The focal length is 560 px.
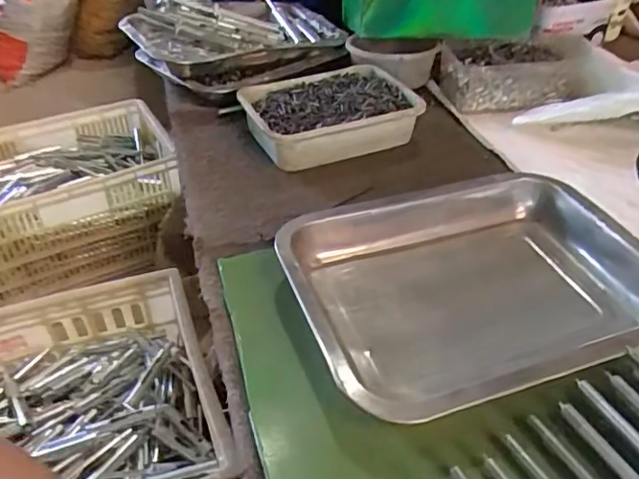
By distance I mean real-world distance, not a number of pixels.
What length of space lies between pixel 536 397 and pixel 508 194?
19.0cm

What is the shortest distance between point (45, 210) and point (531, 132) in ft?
2.910

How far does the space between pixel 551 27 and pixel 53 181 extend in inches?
38.09

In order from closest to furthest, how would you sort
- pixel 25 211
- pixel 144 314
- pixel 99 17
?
pixel 144 314 < pixel 25 211 < pixel 99 17

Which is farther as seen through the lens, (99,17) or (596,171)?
(99,17)

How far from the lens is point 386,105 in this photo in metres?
0.578

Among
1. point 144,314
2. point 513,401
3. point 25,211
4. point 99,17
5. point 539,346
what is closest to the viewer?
point 513,401

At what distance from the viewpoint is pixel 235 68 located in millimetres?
670

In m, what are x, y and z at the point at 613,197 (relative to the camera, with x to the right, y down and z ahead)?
(0.259, -0.037, 0.497)

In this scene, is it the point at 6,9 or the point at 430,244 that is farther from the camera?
the point at 6,9

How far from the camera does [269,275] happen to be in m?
0.428

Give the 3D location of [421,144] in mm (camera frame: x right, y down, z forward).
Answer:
(111, -104, 612)

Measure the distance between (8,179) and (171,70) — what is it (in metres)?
0.718

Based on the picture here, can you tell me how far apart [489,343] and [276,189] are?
0.804 ft

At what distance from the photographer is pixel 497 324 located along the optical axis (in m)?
0.407

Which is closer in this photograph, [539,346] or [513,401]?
[513,401]

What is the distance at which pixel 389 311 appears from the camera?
41.0 centimetres

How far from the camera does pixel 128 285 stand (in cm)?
80.5

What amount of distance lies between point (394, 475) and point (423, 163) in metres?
0.356

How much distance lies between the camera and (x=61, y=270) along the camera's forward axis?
1.141 m

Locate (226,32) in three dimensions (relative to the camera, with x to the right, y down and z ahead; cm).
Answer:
(-12.2, -27.2, 73.0)

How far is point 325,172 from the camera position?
1.870 feet

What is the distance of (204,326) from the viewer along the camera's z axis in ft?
3.795
